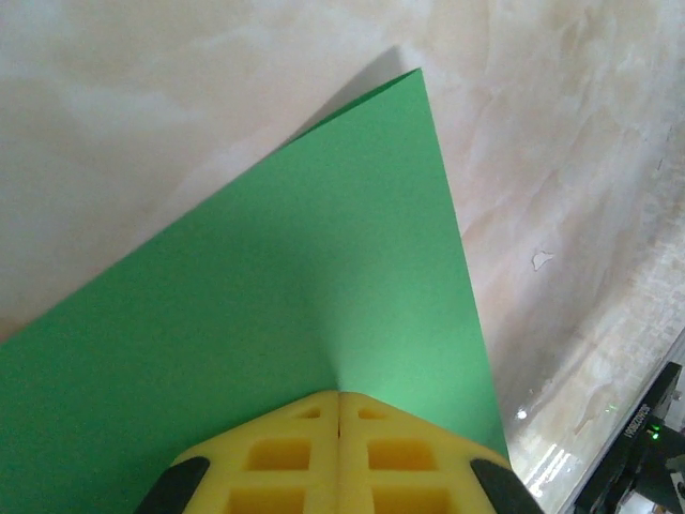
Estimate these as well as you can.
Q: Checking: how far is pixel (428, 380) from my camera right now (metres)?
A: 0.113 metres
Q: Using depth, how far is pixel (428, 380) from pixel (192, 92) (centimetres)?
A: 9.0 centimetres
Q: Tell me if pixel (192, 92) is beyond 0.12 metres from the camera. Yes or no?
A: no
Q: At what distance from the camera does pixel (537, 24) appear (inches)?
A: 4.1 inches
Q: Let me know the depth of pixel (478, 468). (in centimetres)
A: 6.1 centimetres
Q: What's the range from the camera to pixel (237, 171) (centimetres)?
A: 6.4 centimetres
